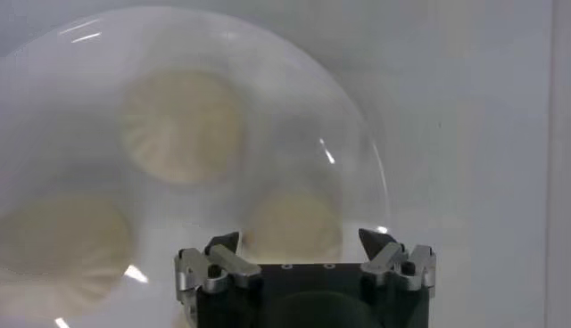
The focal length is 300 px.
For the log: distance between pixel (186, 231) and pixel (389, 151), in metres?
Roughly 0.189 m
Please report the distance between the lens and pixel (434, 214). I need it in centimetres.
Roughly 28.8 cm
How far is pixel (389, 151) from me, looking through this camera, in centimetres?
Roughly 27.3 cm
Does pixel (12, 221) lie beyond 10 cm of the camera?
Yep
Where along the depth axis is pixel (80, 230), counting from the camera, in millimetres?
Roughly 205 mm
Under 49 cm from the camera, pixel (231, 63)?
Yep
